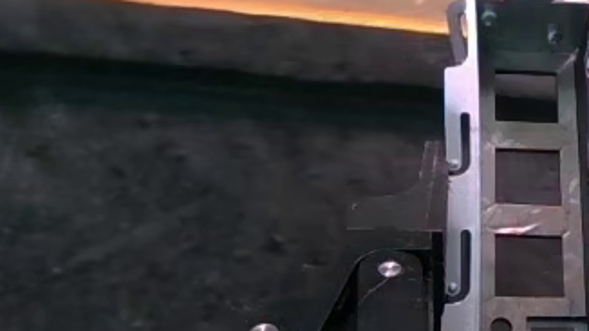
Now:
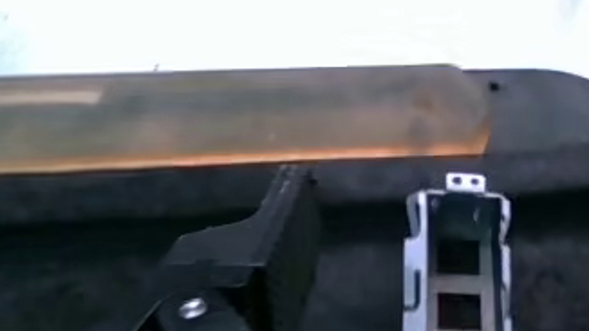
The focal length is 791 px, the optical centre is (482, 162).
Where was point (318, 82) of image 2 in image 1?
out of view
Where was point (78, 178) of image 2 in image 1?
[189, 15]
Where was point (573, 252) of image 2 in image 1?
out of view
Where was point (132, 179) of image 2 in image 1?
[253, 27]
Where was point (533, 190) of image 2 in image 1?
out of view
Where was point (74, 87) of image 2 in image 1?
out of view
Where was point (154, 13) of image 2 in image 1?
out of view
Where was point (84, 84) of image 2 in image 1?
out of view
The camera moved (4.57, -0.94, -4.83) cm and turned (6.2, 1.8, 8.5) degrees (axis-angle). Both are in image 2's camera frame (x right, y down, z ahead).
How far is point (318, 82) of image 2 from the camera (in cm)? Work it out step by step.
In image 1: out of view, so can't triangulate
Depth ≈ 31.5 cm
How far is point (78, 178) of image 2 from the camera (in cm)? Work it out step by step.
In image 1: (189, 15)
Lens distortion: small
Without the rotation = (189, 15) rotated by (-6.2, -1.8, -8.5) degrees = (152, 147)
Shift in x = 152 − 78 = 74 px
Pixels from centre = 152 − 482 = -330 px
Depth = (focal length × move right − pixels from centre × move ahead) ÷ shift = (791 × 4.57 − (-330) × (-4.83)) ÷ 74 = (3614.87 − 1593.9) ÷ 74 = 2020.97 ÷ 74 = 27.3 cm
